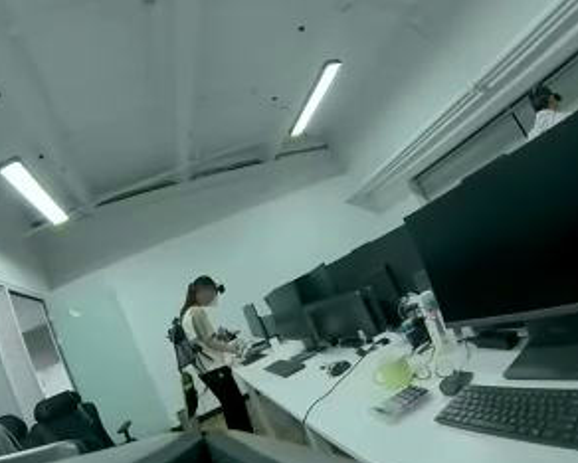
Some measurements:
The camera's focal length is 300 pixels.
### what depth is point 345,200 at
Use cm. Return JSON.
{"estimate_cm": 511}

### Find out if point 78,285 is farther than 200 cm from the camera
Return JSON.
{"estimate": true}

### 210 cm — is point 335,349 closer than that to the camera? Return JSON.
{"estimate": true}

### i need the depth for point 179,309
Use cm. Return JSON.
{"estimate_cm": 355}

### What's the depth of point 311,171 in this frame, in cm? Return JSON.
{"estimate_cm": 522}

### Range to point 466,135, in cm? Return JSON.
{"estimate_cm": 357}

